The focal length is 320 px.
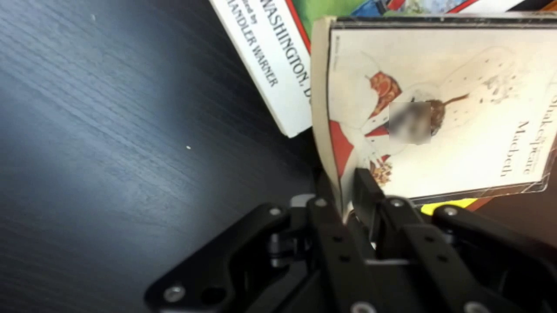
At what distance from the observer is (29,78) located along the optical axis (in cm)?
14.2

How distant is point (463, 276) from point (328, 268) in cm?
3.3

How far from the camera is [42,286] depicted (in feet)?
0.595

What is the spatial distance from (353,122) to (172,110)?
9.2cm

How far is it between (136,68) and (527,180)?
9.51 inches

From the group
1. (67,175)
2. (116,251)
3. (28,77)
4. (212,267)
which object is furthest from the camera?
(116,251)

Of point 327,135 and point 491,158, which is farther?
point 491,158

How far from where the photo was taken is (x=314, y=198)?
0.131 metres

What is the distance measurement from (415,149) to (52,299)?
22.5 centimetres

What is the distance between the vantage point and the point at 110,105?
15.5 cm

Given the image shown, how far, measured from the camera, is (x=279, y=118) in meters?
0.171

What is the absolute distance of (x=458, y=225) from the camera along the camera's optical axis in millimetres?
112

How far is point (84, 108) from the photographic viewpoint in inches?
5.99

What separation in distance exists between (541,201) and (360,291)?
0.285m

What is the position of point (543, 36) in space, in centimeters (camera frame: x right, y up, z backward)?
(13.5, 6.3, -16.4)

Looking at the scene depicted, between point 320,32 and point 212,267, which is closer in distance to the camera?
point 212,267

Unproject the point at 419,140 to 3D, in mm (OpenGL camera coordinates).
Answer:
(75, 10, -173)

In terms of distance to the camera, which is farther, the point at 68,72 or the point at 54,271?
the point at 54,271

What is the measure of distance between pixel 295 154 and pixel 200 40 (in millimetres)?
80

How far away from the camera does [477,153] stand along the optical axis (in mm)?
186

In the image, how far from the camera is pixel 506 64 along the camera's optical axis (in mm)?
166

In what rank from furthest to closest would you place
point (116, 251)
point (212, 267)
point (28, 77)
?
1. point (116, 251)
2. point (28, 77)
3. point (212, 267)

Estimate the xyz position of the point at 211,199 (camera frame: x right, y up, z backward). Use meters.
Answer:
(-0.041, -0.024, -0.188)
